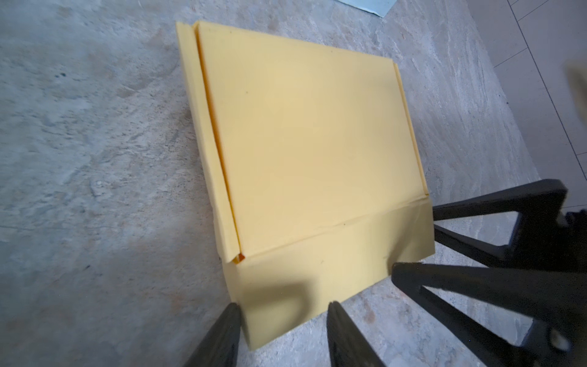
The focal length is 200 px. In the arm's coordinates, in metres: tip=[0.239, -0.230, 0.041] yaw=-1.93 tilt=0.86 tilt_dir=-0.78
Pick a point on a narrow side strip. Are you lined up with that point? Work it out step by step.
Narrow side strip: at (206, 142)
Where the gripper would land if lowered vertically: (280, 313)
Gap right in the image ≈ -0.040 m
Gap up in the image ≈ 0.067 m
Image right, in the arm's axes = (cos(yaw), sin(yaw)) = (cos(-1.93), sin(-1.93)) = (-0.352, -0.936)
Image up, in the arm's axes = (-sin(yaw), cos(yaw)) = (0.936, -0.352)
Move = gap right * image right + gap up * image up = -0.040 * (-0.352, -0.936) + 0.067 * (0.936, -0.352) = (0.077, 0.014) m
Goal = tip + move = (0.239, -0.230) + (0.077, 0.014) = (0.316, -0.216) m
Distance to move = sqrt(0.077^2 + 0.014^2) = 0.078 m
Lined up (within 0.02 m)? 0.078 >= 0.02, so no
